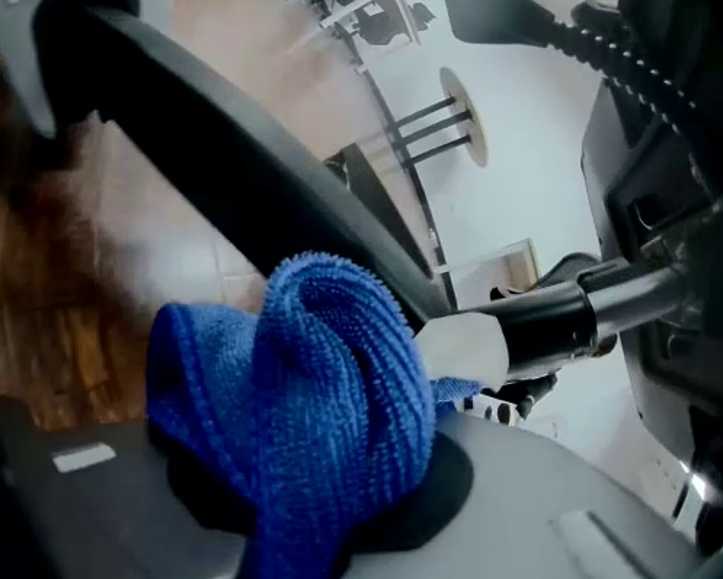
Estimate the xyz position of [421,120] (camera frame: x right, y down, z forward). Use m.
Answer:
(0.690, -1.768, 1.984)

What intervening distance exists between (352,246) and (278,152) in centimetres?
4.6

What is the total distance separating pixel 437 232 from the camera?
242.9 centimetres

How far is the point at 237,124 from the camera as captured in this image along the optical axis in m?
0.06

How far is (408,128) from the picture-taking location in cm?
205.8

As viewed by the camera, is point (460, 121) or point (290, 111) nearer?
point (290, 111)

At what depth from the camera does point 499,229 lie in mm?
2167

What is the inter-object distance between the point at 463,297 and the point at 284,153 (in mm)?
2593

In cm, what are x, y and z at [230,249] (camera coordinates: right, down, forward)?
(-12.8, -4.0, 19.1)

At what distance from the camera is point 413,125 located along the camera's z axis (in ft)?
6.66

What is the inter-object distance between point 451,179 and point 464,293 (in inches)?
48.42

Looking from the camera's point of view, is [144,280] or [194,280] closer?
[144,280]

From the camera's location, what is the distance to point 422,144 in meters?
2.11

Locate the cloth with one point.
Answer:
(298, 393)

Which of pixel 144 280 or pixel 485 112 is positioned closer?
pixel 144 280

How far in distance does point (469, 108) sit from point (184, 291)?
2.29 m

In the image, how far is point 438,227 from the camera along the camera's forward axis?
2.41 m

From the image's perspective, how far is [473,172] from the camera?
6.889 feet
